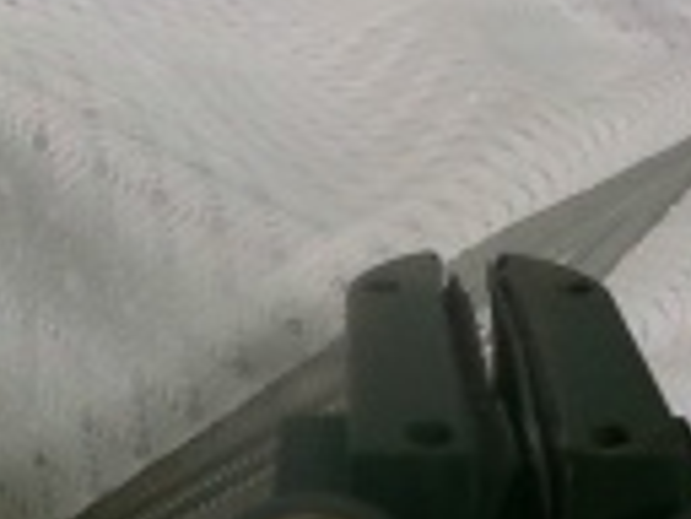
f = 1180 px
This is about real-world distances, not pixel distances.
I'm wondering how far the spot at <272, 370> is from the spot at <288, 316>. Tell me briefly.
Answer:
About 0.7 cm.
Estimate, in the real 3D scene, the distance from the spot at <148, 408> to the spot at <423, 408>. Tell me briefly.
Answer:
I'd say 6.0 cm.
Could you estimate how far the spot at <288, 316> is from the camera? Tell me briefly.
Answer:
14.0 cm from the camera.
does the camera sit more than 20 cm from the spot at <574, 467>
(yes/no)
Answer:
No.
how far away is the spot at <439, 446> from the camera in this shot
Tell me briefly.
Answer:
That's 8.5 cm.
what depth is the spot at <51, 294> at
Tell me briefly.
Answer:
About 14.1 cm from the camera.
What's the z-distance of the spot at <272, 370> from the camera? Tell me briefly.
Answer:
13.9 cm.
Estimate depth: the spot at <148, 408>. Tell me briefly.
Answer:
The camera is 13.9 cm from the spot at <148, 408>.
